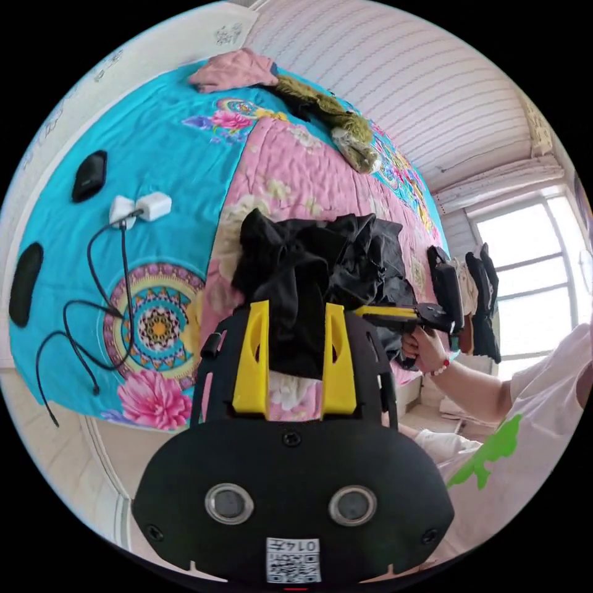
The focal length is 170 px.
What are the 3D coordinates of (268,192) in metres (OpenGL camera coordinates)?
(-0.058, 0.215, -0.298)

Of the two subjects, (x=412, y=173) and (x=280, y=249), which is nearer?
(x=280, y=249)

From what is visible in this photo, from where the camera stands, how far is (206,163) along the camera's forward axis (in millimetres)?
240

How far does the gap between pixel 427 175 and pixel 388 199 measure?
1.610 metres

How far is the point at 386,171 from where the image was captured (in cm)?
67.5

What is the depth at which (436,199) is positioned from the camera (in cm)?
144.5

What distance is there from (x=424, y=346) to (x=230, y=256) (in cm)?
34.0

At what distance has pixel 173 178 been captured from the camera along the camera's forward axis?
20.9 centimetres

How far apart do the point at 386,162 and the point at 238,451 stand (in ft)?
3.952

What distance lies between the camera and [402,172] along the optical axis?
843 millimetres

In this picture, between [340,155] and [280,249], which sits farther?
[340,155]

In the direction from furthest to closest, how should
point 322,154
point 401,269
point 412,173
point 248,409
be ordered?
point 412,173 > point 401,269 > point 322,154 > point 248,409

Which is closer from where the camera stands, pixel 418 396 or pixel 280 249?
pixel 280 249

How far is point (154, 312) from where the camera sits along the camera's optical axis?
18.0 centimetres

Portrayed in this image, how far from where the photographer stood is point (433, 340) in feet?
0.767

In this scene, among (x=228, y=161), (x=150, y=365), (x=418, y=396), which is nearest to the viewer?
(x=150, y=365)

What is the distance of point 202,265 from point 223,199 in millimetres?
132

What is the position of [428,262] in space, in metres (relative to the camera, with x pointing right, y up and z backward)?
(0.665, 0.201, -0.724)

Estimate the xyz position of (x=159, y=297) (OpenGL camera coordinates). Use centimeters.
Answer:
(-18.3, 0.6, -18.6)

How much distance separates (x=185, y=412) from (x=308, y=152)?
63.6 cm

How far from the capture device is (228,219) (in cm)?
25.5

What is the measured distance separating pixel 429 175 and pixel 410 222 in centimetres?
151.1

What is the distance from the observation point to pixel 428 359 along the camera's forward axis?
9.49 inches
